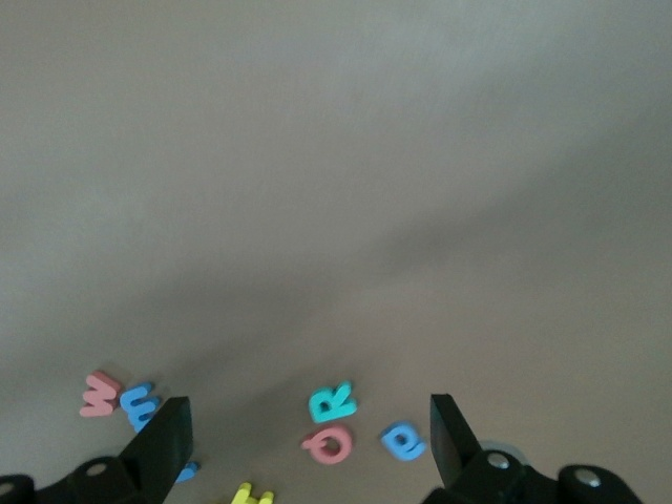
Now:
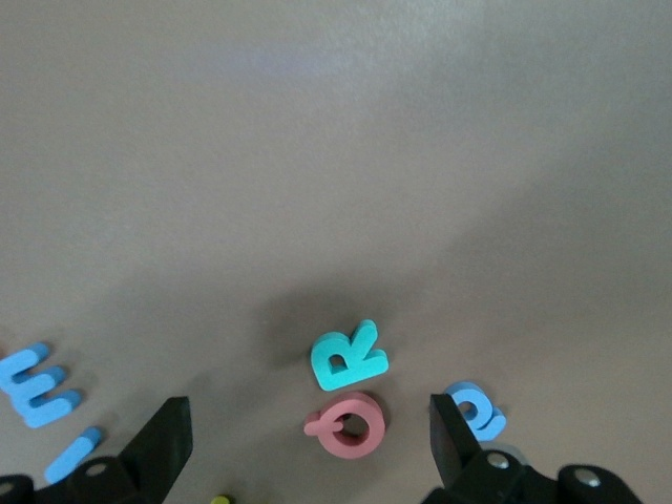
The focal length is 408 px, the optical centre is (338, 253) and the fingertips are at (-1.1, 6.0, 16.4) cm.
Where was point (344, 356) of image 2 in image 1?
[330, 402]
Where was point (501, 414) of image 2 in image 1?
[423, 442]
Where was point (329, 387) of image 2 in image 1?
[318, 421]
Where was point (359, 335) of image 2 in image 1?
[340, 390]
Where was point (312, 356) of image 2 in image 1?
[309, 402]
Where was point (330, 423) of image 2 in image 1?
[318, 441]
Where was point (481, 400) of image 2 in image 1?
[411, 433]
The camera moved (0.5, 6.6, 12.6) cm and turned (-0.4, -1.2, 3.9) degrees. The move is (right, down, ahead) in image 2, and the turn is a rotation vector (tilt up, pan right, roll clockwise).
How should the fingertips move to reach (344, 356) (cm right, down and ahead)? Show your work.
Same point in image 1: (330, 402)
Lens distortion: small
Without the rotation = (330, 402) rotated by (0.4, 1.2, -3.9) degrees = (349, 399)
Disparity in y = 399 - 356 = 43 px
Pixels from centre = 399 - 253 = 146 px
Depth = (focal length * move down - pixels from centre * move ahead) / disparity = (408 * 6.6 - 146 * 12.6) / 43 = (2692.8 - 1839.6) / 43 = 853.2 / 43 = 19.8 cm
Right of the camera = (x - centre x) * depth / focal length = (344 - 338) * 19.8 / 408 = 0.3 cm
Down from the camera = (y - centre y) * depth / focal length = (356 - 253) * 19.8 / 408 = 5.0 cm
Offset = (right, down, depth) - fingertips = (0.3, 5.0, 19.8) - (-1.1, 6.0, 16.4) = (1.4, -1.0, 3.4) cm
Would closing now pinch that exact spot? no
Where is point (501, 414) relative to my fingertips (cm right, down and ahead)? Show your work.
Same point in image 1: (423, 442)
Lens distortion: small
Without the rotation = (423, 442) rotated by (0.4, 1.2, -3.9) degrees = (444, 433)
Disparity in x = 444 - 501 = -57 px
Pixels from centre = 444 - 338 = 106 px
Depth = (focal length * move right - pixels from centre * move ahead) / disparity = (408 * 0.5 - 106 * 12.6) / (-57) = (204 - 1335.6) / (-57) = -1131.6 / (-57) = 19.9 cm
Right of the camera ≈ 8.1 cm
Down from the camera ≈ 8.0 cm
Offset = (right, down, depth) - fingertips = (8.1, 8.0, 19.9) - (-1.1, 6.0, 16.4) = (9.2, 2.0, 3.5) cm
Would closing now pinch that exact spot? no
